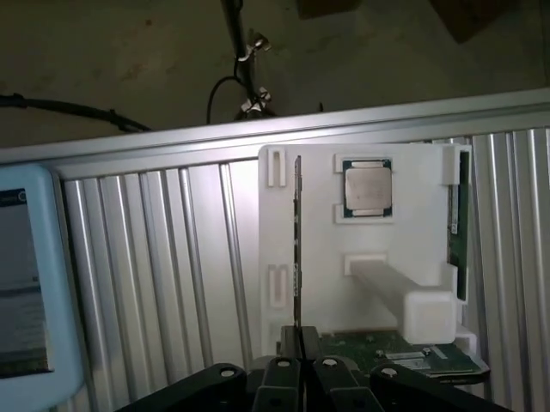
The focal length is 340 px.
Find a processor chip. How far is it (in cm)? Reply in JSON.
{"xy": [367, 178], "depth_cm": 30.7}
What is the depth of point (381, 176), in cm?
30.7
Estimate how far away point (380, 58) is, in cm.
116.4
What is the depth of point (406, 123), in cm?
32.7
